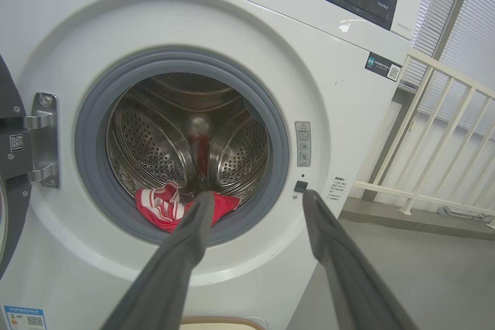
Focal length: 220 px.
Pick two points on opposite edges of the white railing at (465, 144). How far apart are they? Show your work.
Actual size ≈ 87.7 cm
Edges: (435, 203), (492, 91)
Size in pixels = sqrt((492 - 435)^2 + (203 - 91)^2) = 126 px
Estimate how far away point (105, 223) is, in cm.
38.3
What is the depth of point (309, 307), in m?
0.770
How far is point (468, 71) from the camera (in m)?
1.469
